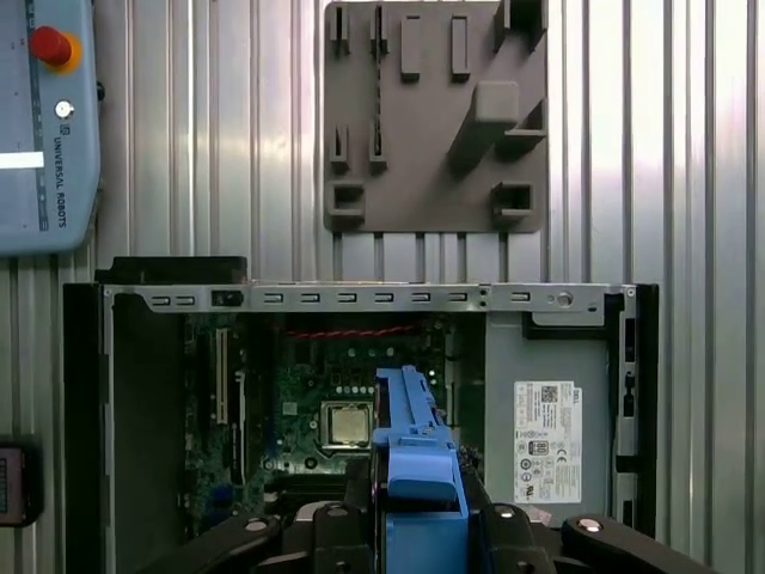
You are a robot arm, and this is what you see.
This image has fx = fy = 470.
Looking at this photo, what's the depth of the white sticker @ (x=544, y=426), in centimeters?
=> The camera is 30 cm from the white sticker @ (x=544, y=426).
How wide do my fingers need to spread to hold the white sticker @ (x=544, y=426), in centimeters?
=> Somewhere near 4 cm.
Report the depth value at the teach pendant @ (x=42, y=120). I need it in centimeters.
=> Depth: 41 cm.
